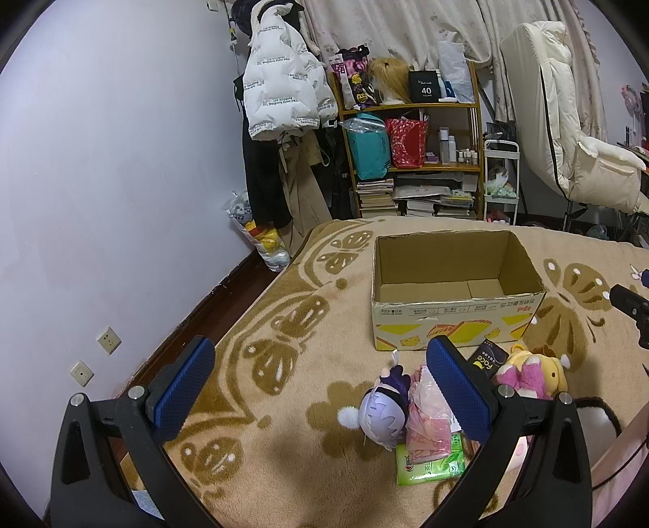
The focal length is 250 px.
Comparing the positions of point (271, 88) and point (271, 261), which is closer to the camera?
point (271, 88)

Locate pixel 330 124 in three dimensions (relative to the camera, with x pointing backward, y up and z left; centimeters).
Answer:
(-102.6, 64.7, -4.3)

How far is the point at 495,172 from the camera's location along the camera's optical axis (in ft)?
3.279

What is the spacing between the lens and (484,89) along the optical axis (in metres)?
0.891

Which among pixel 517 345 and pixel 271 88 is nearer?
pixel 517 345

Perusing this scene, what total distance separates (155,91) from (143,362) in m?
1.229

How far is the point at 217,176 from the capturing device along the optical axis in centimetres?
115.3

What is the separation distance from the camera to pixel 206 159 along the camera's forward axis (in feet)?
3.541

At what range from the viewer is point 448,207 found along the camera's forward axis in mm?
1187

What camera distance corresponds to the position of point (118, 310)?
2.482ft

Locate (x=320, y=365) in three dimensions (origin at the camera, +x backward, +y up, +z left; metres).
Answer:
(-0.353, -0.150, 0.001)

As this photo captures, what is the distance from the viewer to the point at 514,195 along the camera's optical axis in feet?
3.010

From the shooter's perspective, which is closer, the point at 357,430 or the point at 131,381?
the point at 357,430

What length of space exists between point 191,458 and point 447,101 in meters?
1.421

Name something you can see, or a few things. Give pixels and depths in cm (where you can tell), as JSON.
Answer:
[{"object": "pink plastic bag", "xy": [428, 418], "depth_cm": 21.6}, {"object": "empty open cardboard box", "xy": [454, 321], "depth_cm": 27.8}, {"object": "purple-haired doll", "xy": [385, 410], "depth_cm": 21.9}, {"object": "green tissue pack", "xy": [431, 466], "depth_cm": 17.7}, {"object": "shelf", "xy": [433, 168], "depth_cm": 107.5}, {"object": "yellow dog plush", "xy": [554, 372]}]

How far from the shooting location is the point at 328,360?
0.358 meters

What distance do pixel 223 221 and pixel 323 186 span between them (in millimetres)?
565

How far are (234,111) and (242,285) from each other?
101.4 cm
